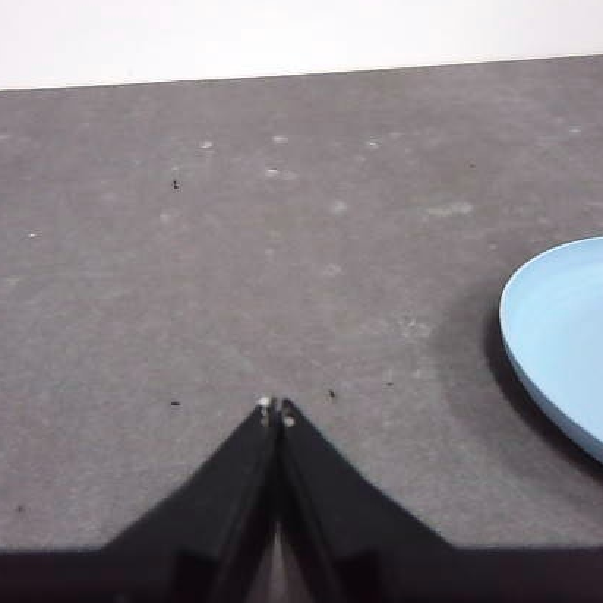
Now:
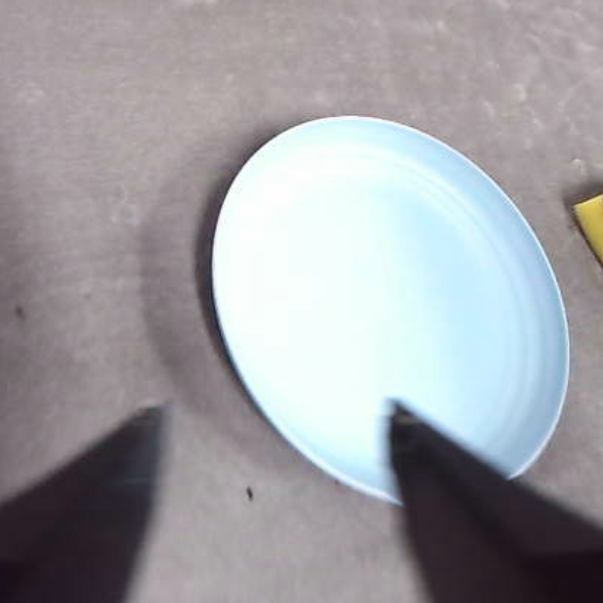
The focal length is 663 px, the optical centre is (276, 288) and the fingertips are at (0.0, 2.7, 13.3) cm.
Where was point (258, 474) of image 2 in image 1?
out of view
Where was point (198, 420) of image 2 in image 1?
[522, 481]
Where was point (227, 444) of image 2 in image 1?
[562, 504]
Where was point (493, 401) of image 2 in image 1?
out of view
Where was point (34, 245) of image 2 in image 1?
[341, 352]
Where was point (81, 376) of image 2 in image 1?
[392, 439]
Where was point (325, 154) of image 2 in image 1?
[600, 273]
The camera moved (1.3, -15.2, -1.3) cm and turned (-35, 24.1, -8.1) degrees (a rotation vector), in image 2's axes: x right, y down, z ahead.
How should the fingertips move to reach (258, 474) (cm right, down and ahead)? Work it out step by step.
In image 1: out of view, so can't triangulate
Depth by eye ≈ 29.6 cm
Right of the camera = (x − centre x) × depth ÷ focal length = (258 − 276) × 29.6 ÷ 663 = -0.8 cm
Down from the camera = (y − centre y) × depth ÷ focal length = (474 − 288) × 29.6 ÷ 663 = 8.3 cm
From the fingertips = (right, down, depth) − fingertips = (-0.8, 8.3, 29.6) − (0.0, 2.7, 13.3) = (-0.8, 5.6, 16.3) cm
Between the fingers? no
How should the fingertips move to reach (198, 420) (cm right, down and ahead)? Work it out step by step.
In image 1: (522, 481)
Lens distortion: small
With the camera's turn undone = (522, 481) rotated by (35, -24.1, 8.1) degrees = (227, 70)
Shift in y = 70 − 420 = -350 px
Pixels from centre = 70 − 288 = -218 px
Depth = (focal length × move down − pixels from centre × move ahead) ÷ shift = (663 × (-15.2) − (-218) × (-1.3)) ÷ (-350) = (-10077.6 − 283.4) ÷ (-350) = -10361 ÷ (-350) = 29.6 cm
Right of the camera = (x − centre x) × depth ÷ focal length = (198 − 276) × 29.6 ÷ 663 = -3.5 cm
Down from the camera = (y − centre y) × depth ÷ focal length = (420 − 288) × 29.6 ÷ 663 = 5.9 cm
From the fingertips = (right, down, depth) − fingertips = (-3.5, 5.9, 29.6) − (0.0, 2.7, 13.3) = (-3.5, 3.2, 16.3) cm
Between the fingers? no
